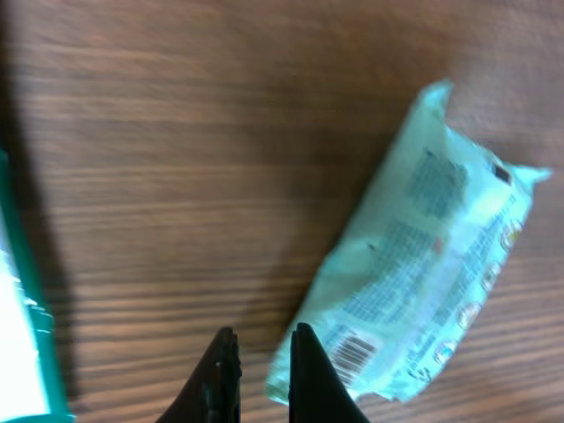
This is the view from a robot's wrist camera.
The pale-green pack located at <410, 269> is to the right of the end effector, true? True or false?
True

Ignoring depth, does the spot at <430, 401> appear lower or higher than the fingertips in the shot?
Lower

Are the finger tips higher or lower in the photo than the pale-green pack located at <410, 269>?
Lower

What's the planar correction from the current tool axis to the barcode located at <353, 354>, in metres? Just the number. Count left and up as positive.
[-0.035, -0.043]

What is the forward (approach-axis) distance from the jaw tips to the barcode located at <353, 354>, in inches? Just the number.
1.5

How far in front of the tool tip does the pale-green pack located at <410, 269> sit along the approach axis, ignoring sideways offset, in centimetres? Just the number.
4.6

